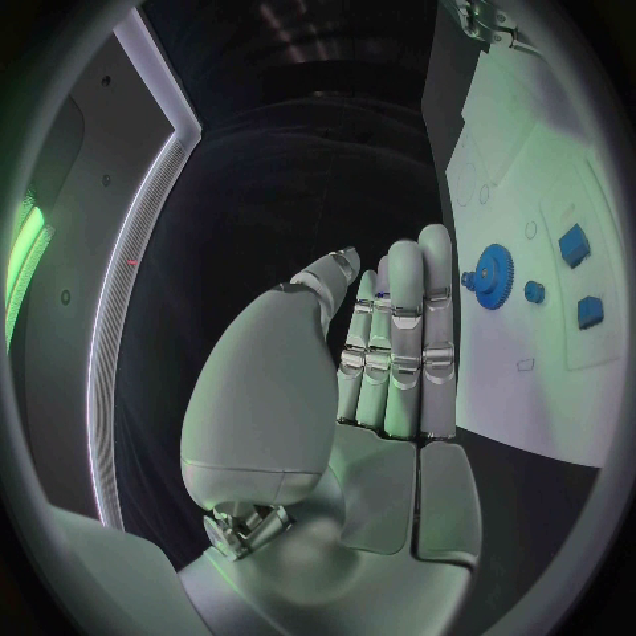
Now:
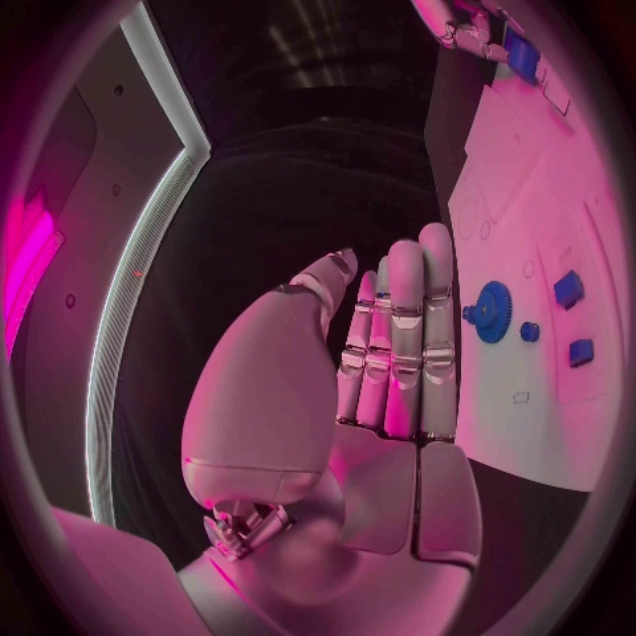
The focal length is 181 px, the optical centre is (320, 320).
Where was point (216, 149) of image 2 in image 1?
[207, 129]
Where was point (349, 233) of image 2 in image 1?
[343, 205]
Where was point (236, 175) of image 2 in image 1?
[228, 154]
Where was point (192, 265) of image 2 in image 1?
[186, 248]
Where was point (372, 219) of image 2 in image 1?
[368, 191]
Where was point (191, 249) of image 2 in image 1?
[184, 232]
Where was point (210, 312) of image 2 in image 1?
[205, 292]
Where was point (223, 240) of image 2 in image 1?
[216, 220]
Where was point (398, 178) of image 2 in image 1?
[394, 150]
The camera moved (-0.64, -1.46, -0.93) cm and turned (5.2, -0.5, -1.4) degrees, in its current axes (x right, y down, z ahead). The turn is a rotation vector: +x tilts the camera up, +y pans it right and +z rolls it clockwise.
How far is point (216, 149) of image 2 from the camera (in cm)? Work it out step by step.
Match in image 1: (207, 129)
Lens distortion: too large to triangulate
Estimated depth ≈ 110.0 cm
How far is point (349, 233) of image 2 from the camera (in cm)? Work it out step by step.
Match in image 1: (343, 205)
Lens distortion: too large to triangulate
Estimated depth ≈ 64.6 cm
